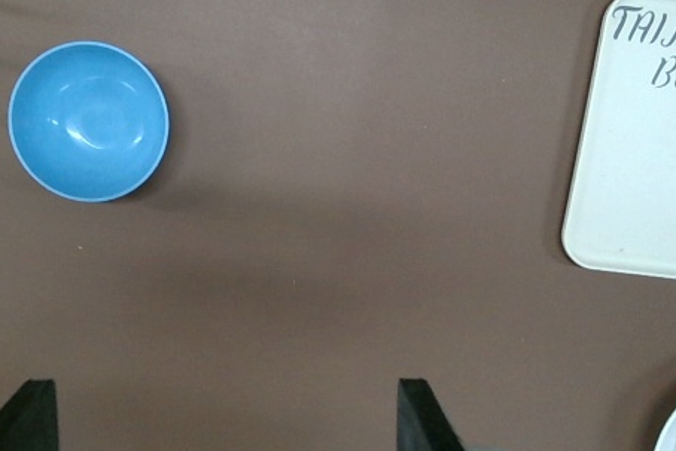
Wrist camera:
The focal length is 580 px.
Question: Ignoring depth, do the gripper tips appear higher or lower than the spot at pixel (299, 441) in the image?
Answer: higher

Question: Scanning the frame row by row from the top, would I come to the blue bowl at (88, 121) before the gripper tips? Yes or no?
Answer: yes

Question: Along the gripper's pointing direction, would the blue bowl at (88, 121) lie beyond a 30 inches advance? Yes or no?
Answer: no

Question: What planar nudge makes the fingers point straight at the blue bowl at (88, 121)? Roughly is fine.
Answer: left 6 inches / up 3 inches

